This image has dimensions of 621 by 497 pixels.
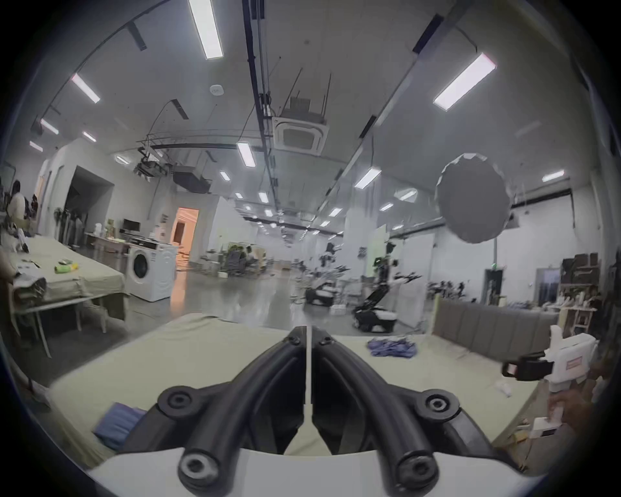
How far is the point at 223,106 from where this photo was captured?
13.483 feet

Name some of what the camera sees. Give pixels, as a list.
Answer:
- folded shirt [116,423]

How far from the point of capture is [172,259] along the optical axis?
233.0cm

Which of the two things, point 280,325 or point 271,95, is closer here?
point 280,325

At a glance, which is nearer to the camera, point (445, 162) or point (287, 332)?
point (287, 332)

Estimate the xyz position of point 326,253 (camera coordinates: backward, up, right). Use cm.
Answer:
(-456.1, -9.5, 39.1)

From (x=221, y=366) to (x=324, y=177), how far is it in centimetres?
809.4

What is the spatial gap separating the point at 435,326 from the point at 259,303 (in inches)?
125.55

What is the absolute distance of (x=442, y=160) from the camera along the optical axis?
15.581 feet

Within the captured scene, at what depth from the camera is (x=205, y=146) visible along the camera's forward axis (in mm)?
4038

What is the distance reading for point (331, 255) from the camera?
14.743 feet

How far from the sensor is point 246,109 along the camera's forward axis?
13.997 feet

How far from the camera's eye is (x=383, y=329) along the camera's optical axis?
104.45 inches

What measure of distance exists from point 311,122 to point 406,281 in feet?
10.333

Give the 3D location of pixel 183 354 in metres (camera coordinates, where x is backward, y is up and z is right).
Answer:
(-0.561, -0.436, -0.525)

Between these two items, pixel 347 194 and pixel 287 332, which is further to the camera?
pixel 347 194

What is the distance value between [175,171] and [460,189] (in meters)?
7.501

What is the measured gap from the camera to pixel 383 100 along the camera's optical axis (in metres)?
3.458
